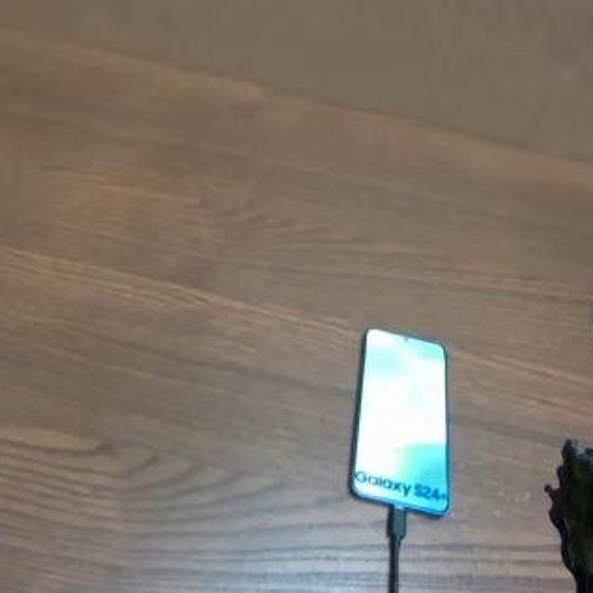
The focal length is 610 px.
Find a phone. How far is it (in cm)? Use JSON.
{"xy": [399, 446], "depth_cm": 47.6}
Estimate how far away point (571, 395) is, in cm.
55.0
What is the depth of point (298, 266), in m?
0.599
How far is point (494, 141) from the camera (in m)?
0.822
